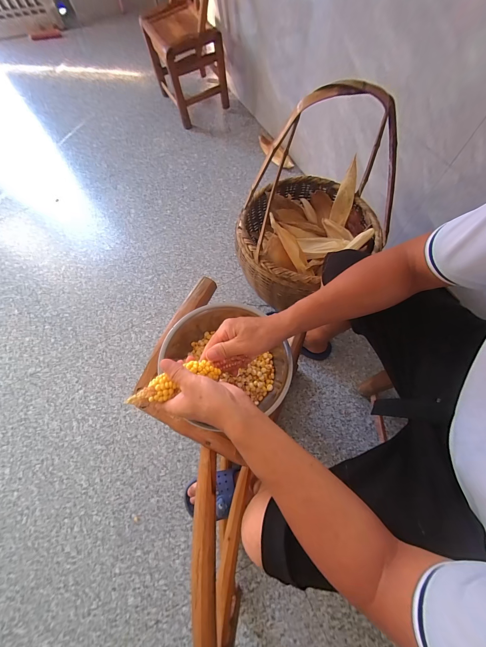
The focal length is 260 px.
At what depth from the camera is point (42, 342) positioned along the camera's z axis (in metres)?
0.918

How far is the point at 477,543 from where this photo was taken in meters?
0.297

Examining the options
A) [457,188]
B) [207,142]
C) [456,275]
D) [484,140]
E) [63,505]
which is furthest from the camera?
[207,142]

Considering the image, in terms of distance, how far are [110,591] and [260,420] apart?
0.740m

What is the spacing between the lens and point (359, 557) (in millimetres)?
257

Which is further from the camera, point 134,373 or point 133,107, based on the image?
point 133,107

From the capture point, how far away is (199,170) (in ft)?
3.879

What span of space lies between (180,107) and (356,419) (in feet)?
4.755

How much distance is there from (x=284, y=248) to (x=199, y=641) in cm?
71.8

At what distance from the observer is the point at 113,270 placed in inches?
40.09

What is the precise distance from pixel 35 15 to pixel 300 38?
1553 mm

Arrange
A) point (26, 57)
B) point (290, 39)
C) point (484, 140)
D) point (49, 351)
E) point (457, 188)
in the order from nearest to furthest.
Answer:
point (484, 140) → point (457, 188) → point (49, 351) → point (290, 39) → point (26, 57)

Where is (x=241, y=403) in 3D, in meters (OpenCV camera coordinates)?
(-0.002, 0.101, 0.332)

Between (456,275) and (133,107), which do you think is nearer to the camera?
(456,275)

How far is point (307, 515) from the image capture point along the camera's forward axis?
28.3cm

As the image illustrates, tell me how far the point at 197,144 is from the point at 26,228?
833mm

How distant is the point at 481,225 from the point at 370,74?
0.655 metres

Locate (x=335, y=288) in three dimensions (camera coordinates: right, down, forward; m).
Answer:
(0.140, -0.054, 0.398)

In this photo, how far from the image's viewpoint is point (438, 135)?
0.611 metres

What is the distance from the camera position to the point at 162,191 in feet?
3.784

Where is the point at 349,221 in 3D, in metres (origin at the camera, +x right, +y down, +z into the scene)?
(0.307, -0.294, 0.760)

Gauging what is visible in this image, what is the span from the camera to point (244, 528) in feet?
1.132

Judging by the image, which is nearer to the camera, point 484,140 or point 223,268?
point 484,140
